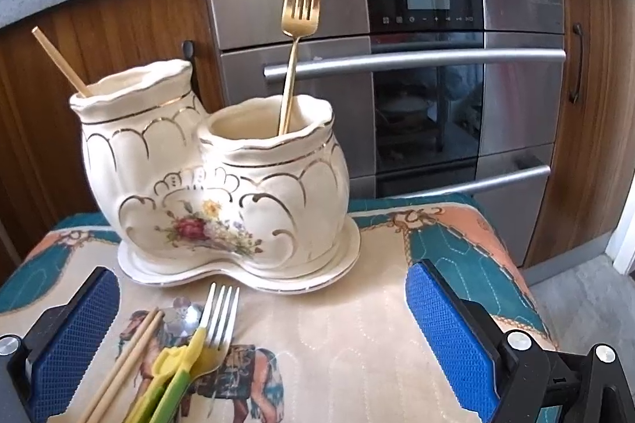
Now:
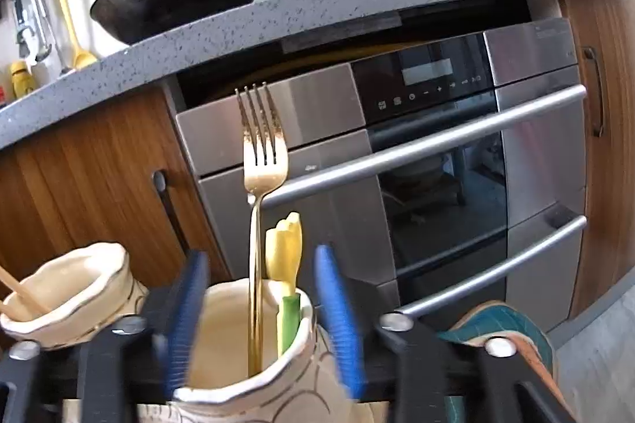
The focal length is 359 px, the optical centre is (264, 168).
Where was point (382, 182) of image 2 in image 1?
[376, 86]
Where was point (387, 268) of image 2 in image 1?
[369, 164]
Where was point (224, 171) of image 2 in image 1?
[244, 49]
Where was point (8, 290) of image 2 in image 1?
[17, 151]
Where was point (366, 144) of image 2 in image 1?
[367, 48]
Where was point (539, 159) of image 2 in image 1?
[514, 103]
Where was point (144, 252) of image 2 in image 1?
hidden
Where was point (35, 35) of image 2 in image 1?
out of view
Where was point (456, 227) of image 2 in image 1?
[433, 141]
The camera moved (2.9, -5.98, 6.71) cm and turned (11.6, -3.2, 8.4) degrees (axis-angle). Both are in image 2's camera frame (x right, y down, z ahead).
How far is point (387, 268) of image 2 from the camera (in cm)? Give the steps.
In image 1: (369, 164)
Lens distortion: too large to triangulate
Depth ≈ 43.6 cm
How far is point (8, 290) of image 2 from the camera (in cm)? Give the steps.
In image 1: (17, 151)
Lens distortion: too large to triangulate
Depth ≈ 42.2 cm
